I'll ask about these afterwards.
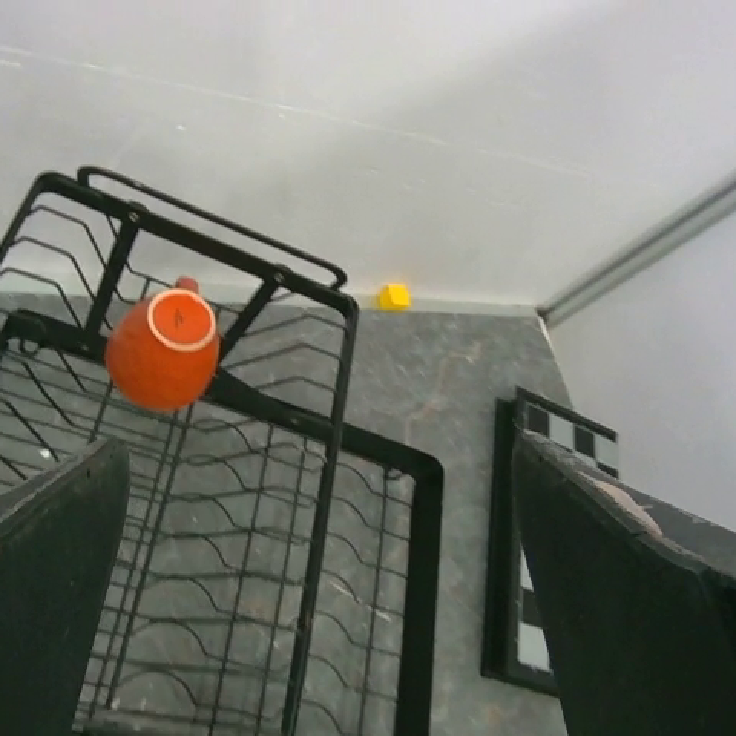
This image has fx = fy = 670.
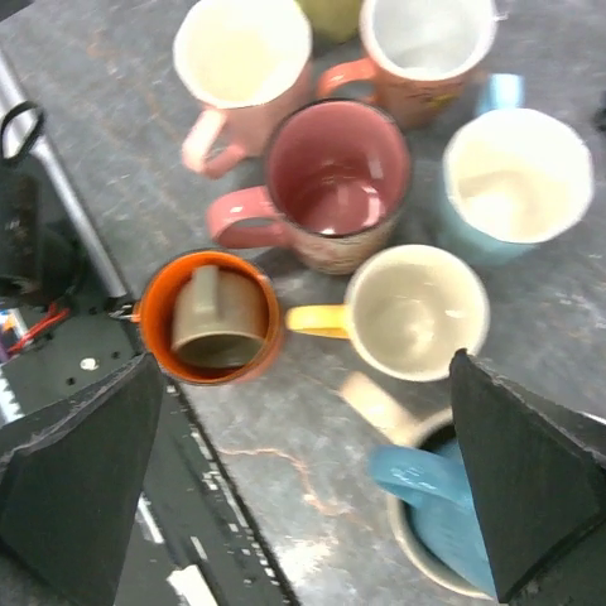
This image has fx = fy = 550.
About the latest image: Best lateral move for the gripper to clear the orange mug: left.
